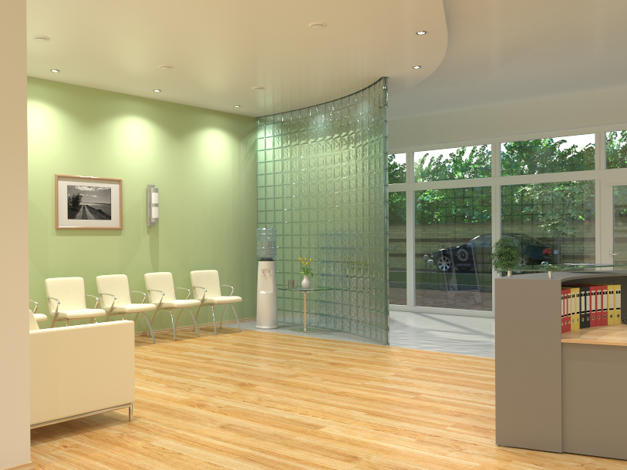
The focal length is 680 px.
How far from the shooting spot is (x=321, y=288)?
32.7 feet

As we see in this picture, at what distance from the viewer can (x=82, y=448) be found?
4.33 m

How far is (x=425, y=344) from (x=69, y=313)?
435 centimetres

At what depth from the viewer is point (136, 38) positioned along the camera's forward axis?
266 inches

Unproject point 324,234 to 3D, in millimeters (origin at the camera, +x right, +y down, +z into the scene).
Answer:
(158, -5, 10187)

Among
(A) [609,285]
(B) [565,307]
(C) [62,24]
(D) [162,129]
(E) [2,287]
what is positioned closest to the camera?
(E) [2,287]

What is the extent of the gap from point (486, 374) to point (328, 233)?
3888 millimetres

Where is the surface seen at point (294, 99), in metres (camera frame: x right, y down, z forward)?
(-0.27, -1.95, 9.84)

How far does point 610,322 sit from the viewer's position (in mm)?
4964

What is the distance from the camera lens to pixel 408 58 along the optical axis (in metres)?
7.71

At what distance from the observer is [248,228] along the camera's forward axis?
11137 millimetres

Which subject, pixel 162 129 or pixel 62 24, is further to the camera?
pixel 162 129

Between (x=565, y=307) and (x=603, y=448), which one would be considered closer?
(x=603, y=448)

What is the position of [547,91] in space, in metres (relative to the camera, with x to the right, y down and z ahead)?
(3.45, -2.13, 10.32)

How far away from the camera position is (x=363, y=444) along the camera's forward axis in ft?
14.6

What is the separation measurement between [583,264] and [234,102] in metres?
6.27

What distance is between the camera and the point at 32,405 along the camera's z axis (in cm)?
437

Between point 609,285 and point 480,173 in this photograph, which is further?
point 480,173

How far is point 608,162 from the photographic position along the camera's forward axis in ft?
34.1

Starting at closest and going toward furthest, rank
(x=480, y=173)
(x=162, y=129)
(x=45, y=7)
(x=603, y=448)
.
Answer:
(x=603, y=448)
(x=45, y=7)
(x=162, y=129)
(x=480, y=173)

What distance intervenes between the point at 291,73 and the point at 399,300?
18.7 feet

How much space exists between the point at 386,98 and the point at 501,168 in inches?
143

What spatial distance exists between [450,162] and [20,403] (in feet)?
30.8
